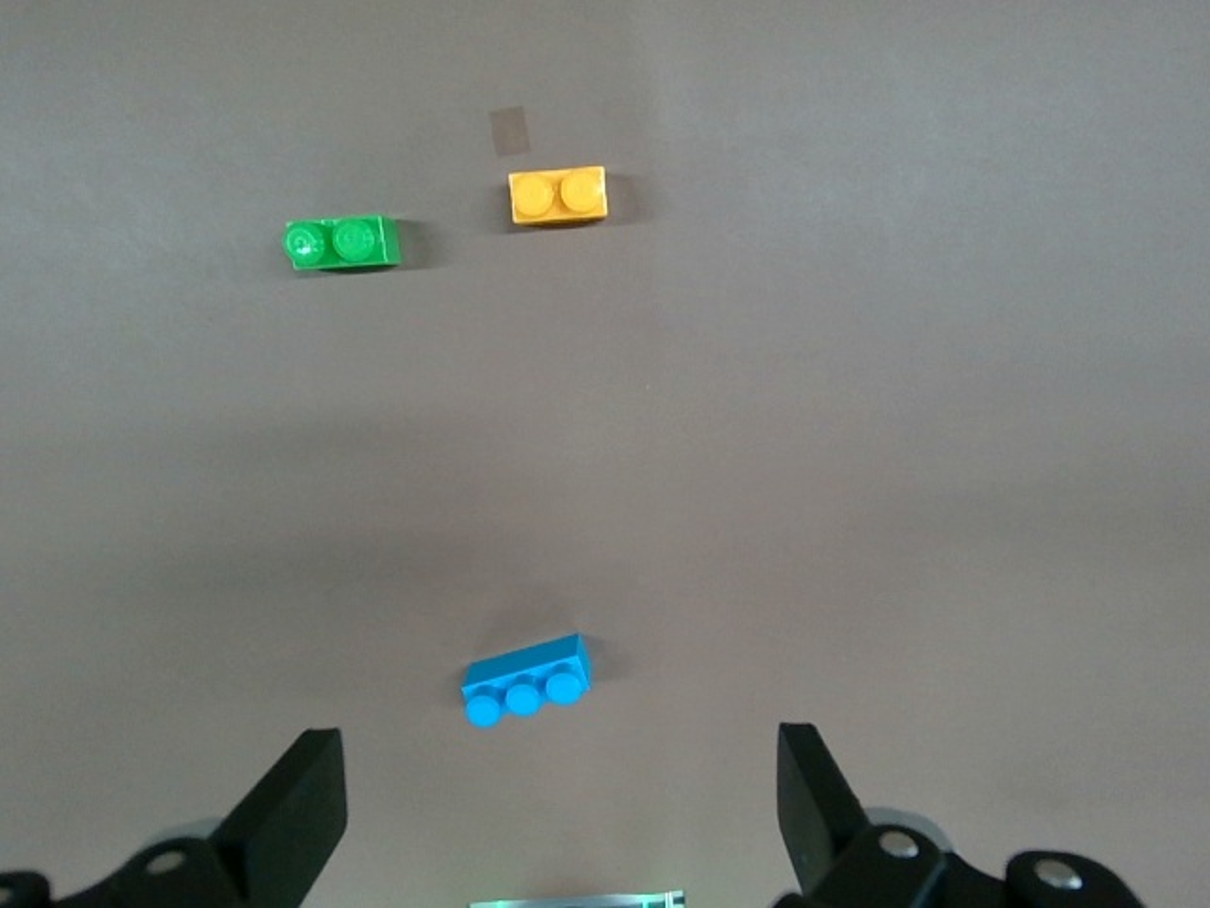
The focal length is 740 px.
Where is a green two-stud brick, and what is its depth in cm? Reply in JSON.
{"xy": [343, 243], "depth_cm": 47.2}
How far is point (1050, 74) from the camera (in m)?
0.499
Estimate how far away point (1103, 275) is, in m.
0.531
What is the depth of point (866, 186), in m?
0.514
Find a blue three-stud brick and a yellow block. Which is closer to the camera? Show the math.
Blue three-stud brick: at (526, 680), depth ≈ 55.7 cm
Yellow block: at (556, 197), depth ≈ 47.6 cm
Depths: 47.6 < 55.7
Closer to the camera: yellow block
